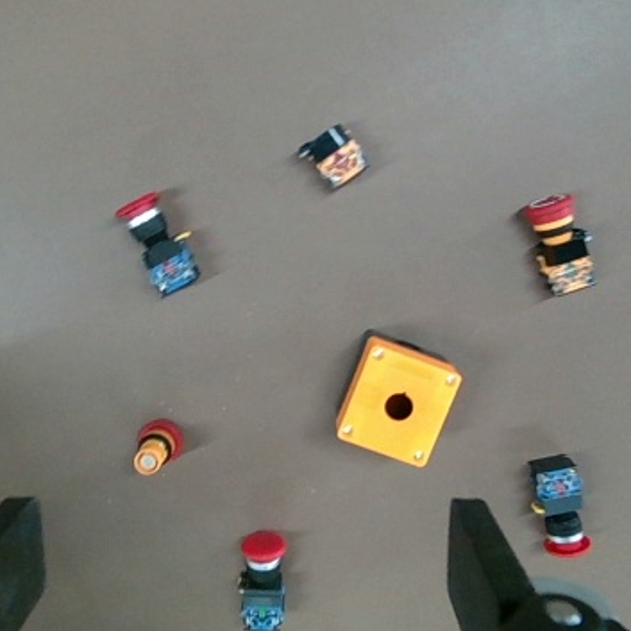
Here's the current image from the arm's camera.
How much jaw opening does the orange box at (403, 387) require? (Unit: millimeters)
Approximately 76 mm.

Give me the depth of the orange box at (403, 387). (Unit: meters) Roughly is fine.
Approximately 0.52 m.

